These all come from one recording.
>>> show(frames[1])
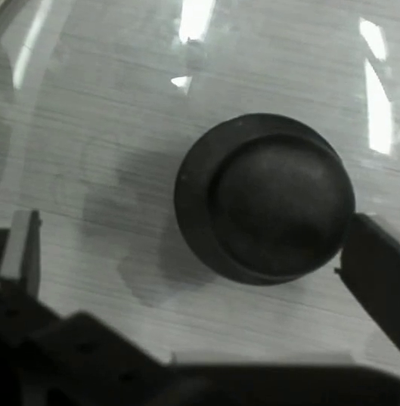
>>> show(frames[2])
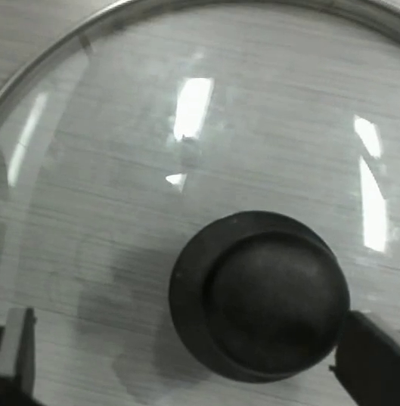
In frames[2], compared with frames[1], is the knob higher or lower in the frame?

Lower.

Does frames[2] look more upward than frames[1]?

Yes.

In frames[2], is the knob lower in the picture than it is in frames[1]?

Yes.

